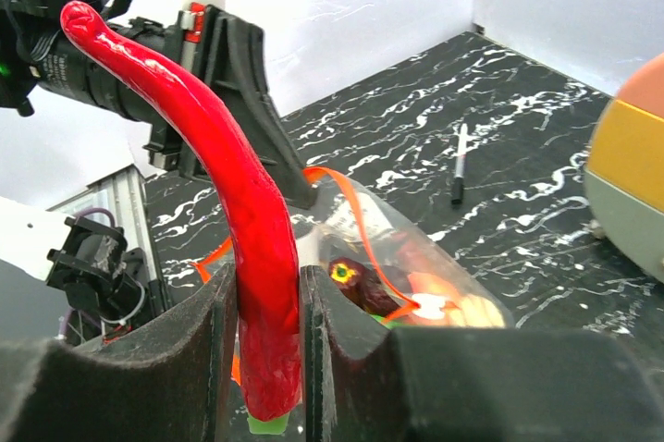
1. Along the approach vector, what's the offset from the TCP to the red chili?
Roughly 0.6 in ahead of the tips.
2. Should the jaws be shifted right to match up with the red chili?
No.
